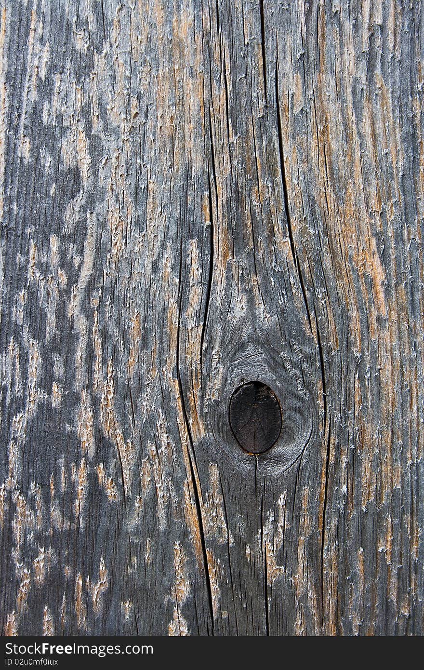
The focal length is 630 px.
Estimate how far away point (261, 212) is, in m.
0.243
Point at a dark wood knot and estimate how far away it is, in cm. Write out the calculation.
Position in the image: (255, 417)
Opposite edges: (251, 381), (259, 453)
Apparent span = √((259 − 251)² + (453 − 381)²) = 72 px
Real span ≈ 2.8 cm
Distance from the camera = focal length × real span ÷ apparent span = 630 × 2.8 ÷ 72 = 24.5 cm
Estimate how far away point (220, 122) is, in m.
0.242
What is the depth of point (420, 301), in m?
0.244
